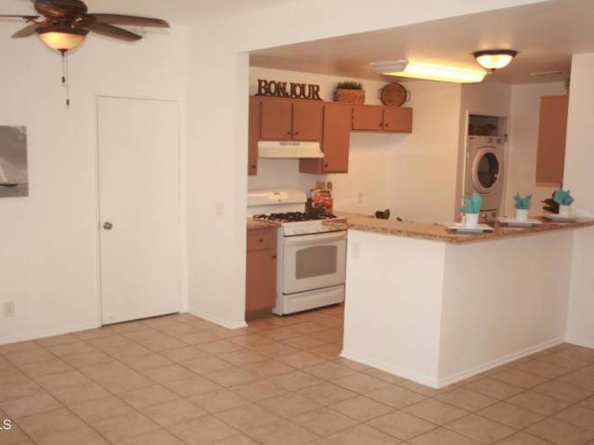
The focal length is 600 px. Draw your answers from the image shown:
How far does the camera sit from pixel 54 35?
2960 millimetres

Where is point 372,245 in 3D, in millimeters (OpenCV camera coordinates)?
(563, 169, 4513)

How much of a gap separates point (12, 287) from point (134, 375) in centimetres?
138

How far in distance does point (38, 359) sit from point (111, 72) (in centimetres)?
245

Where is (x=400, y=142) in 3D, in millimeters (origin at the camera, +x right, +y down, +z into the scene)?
(1280, -988, 7521)

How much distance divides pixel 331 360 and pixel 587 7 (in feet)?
9.65

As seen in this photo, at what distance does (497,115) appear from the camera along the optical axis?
23.9 ft

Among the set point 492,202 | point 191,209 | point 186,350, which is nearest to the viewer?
point 186,350

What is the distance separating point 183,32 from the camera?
5.63m

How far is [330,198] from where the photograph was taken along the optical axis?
6741 millimetres

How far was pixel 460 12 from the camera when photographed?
3496mm

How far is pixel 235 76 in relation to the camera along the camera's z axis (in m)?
5.17

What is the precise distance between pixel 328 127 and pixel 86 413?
12.8 ft

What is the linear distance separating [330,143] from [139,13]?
242 centimetres

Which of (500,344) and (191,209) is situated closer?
(500,344)

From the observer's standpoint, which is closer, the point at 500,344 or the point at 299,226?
the point at 500,344

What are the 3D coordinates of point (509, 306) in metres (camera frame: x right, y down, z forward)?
(1.64, 0.65, 4.70)

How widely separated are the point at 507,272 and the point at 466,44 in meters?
1.73

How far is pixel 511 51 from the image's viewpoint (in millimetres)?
4663

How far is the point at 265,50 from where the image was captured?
4969 millimetres

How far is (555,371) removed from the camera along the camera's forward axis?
15.1ft

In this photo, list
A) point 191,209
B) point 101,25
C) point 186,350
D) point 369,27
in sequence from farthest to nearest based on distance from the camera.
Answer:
1. point 191,209
2. point 186,350
3. point 369,27
4. point 101,25

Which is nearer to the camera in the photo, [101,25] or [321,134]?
[101,25]
